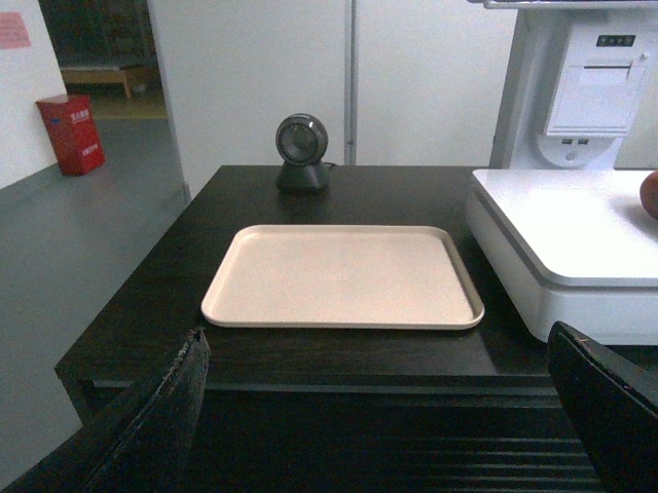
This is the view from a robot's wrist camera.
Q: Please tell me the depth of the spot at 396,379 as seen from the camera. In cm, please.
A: Maybe 37.5 centimetres.
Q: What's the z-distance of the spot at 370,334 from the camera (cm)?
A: The spot at 370,334 sits about 42.0 centimetres away.
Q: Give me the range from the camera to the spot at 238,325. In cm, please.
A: The spot at 238,325 sits about 42.5 centimetres away.
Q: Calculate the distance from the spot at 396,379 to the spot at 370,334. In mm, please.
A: Around 59 millimetres, point to point.
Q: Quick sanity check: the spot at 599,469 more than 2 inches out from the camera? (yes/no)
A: yes
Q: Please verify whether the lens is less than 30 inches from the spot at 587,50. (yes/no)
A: yes
